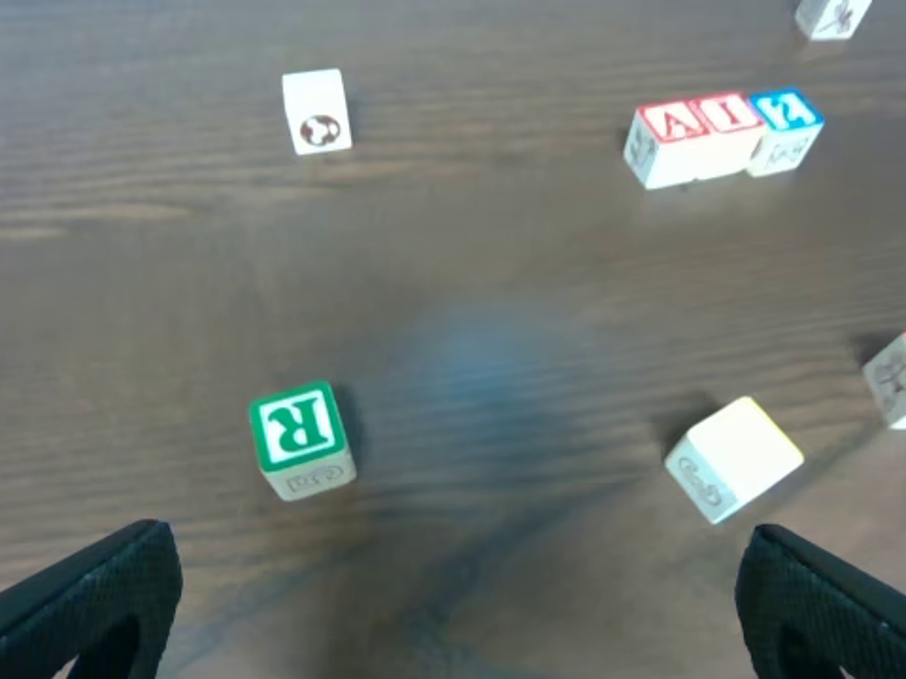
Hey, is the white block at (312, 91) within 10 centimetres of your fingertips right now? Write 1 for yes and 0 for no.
0
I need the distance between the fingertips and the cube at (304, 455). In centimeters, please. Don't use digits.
thirteen centimetres
